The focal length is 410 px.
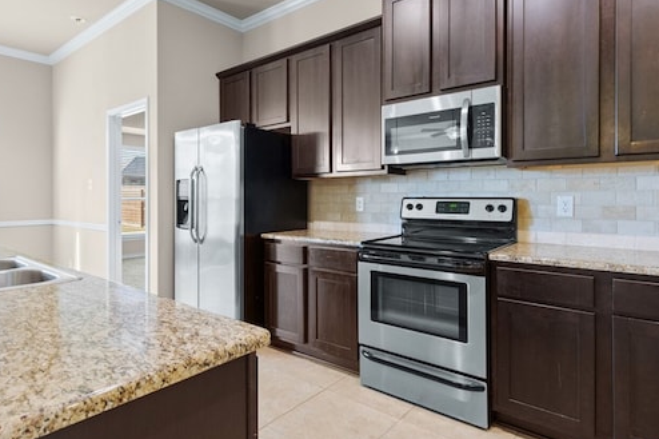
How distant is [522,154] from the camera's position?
2.37m

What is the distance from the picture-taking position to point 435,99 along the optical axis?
2.58 m

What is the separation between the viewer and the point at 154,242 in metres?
3.56

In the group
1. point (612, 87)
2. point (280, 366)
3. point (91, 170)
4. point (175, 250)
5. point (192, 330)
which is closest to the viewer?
point (192, 330)

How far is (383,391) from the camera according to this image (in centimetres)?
260

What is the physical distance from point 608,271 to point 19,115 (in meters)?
6.08

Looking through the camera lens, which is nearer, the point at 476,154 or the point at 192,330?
the point at 192,330

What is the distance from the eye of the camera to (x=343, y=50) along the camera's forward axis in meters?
3.10

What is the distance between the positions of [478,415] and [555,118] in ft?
5.31

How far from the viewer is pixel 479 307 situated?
2202mm

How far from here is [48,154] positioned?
514cm

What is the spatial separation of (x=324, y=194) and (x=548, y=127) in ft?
6.08

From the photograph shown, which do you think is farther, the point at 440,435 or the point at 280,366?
the point at 280,366

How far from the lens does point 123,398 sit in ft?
2.09

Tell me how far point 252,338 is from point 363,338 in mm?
1901

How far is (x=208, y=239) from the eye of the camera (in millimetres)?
3315

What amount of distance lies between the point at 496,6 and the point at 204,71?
8.67 ft

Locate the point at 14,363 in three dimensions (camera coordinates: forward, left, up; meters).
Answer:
(0.71, 0.55, -0.25)

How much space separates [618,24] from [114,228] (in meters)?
4.27

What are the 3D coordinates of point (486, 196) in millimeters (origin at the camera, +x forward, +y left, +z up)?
(2795, -1026, 153)

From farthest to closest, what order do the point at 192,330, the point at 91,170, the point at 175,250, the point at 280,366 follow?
1. the point at 91,170
2. the point at 175,250
3. the point at 280,366
4. the point at 192,330

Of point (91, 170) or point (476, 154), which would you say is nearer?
point (476, 154)

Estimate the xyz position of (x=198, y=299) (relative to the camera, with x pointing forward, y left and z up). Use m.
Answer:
(3.41, 1.10, -0.66)
